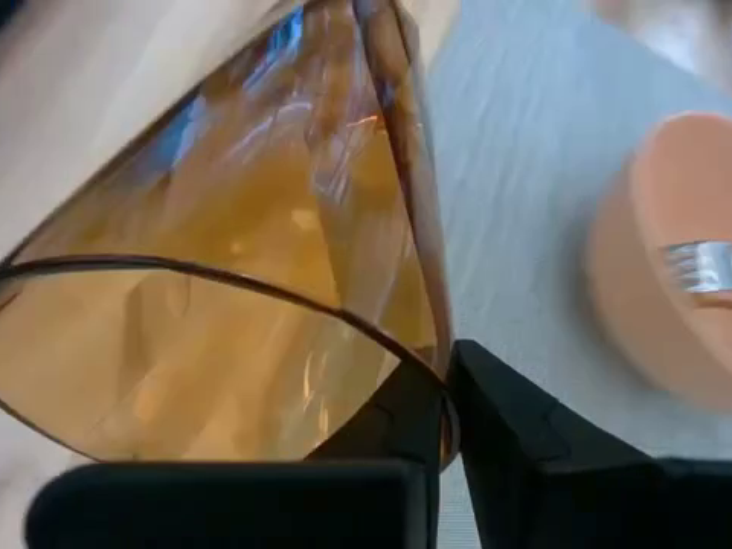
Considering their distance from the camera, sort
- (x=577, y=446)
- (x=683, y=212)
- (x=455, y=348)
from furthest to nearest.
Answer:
1. (x=683, y=212)
2. (x=455, y=348)
3. (x=577, y=446)

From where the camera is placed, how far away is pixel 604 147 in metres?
0.30

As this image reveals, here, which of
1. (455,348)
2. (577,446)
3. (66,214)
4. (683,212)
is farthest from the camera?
(683,212)

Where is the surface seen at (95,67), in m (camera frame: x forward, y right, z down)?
(0.217, -0.114, -0.087)

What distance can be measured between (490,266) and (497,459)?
17.4 centimetres

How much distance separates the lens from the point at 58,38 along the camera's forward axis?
217 mm

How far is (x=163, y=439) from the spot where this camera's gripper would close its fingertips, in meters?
0.09

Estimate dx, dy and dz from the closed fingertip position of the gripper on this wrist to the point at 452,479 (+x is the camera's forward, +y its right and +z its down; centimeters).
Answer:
(7.7, 1.4, 5.8)

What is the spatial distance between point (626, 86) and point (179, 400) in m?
0.34

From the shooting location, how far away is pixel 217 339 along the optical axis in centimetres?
15.5

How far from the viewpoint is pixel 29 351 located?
0.503ft

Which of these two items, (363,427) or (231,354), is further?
(231,354)

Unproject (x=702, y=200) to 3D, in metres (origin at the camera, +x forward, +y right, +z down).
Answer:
(0.233, 0.168, -0.037)

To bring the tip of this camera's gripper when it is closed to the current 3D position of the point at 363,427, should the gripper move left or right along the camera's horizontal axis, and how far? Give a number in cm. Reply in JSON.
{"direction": "left", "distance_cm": 1.9}

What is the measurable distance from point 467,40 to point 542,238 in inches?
5.37

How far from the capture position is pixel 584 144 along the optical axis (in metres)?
0.30

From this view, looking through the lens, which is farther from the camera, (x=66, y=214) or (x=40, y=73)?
(x=40, y=73)

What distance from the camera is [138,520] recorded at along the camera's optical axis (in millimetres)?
37

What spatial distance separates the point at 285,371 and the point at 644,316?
14.4cm

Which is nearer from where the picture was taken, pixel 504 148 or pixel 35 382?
pixel 35 382

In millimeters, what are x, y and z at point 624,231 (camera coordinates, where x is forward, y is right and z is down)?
(196, 107, -18)

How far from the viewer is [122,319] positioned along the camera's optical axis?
0.16m

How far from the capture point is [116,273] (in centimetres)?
15.7

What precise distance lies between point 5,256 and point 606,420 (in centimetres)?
25.2

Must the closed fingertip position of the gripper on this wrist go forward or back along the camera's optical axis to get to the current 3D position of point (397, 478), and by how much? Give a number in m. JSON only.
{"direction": "back", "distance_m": 0.074}

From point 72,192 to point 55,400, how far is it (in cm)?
8.1

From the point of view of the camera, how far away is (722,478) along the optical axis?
1.29 inches
